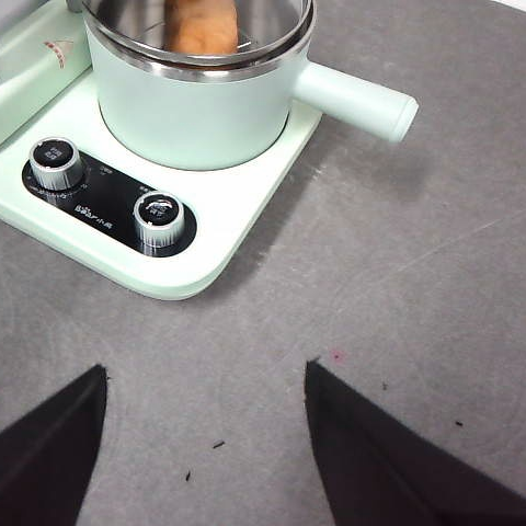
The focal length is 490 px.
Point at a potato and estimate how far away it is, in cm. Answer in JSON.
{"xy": [202, 24], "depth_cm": 32.8}
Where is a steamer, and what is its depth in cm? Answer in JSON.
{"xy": [197, 110], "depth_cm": 31.7}
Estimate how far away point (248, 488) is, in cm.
30.8
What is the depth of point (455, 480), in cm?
7.3
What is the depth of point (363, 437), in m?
0.085
